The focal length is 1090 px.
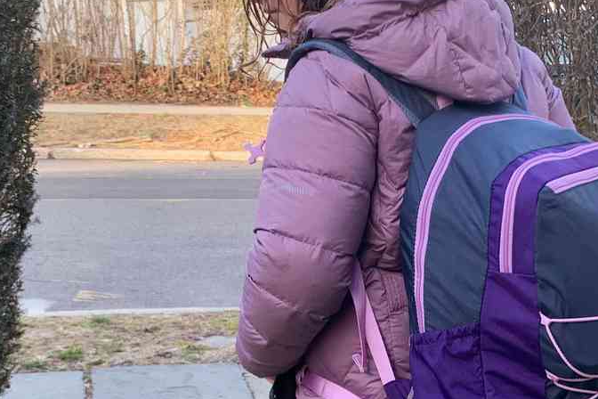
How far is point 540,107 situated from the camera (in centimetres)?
205

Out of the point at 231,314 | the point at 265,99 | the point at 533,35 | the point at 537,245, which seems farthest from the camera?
the point at 265,99

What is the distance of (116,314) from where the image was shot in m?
6.54

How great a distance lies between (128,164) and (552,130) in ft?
40.8

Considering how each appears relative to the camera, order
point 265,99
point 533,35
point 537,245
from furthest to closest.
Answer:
1. point 265,99
2. point 533,35
3. point 537,245

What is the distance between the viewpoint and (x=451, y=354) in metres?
1.63

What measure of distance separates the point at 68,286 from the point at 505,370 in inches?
244

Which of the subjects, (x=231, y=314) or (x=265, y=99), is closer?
(x=231, y=314)

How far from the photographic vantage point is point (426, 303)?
1.67 m

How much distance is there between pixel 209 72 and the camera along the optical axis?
18555 mm

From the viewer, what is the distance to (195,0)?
59.7 feet

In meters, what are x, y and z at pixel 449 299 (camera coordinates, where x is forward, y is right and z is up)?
(1.64, 0.23, -0.15)

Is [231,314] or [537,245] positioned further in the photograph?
[231,314]

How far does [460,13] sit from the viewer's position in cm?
176

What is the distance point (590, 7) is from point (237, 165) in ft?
34.5

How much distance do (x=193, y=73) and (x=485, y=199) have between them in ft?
56.6

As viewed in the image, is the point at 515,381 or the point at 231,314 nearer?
the point at 515,381

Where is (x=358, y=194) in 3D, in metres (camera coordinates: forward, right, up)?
(1.68, 0.09, 0.01)

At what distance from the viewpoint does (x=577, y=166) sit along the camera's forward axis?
5.28ft

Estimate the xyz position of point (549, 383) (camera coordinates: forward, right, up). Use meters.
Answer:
(1.60, 0.37, -0.27)

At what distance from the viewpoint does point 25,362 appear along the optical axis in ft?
17.9

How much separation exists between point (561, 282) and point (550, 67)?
7.54 ft

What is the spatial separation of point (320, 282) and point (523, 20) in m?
2.24
